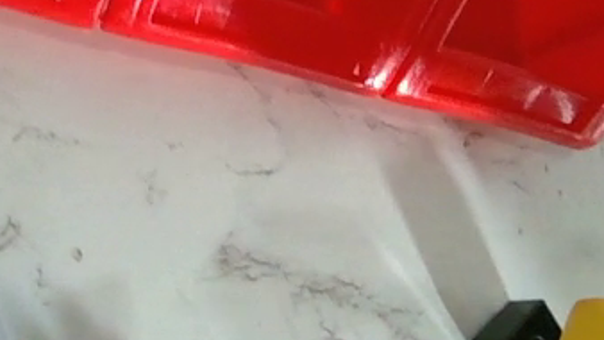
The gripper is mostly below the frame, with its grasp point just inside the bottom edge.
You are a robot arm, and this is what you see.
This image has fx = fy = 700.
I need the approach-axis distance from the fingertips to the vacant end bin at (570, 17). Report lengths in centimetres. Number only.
26

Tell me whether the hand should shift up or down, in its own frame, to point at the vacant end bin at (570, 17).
down

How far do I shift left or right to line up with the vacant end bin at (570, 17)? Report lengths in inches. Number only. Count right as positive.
7

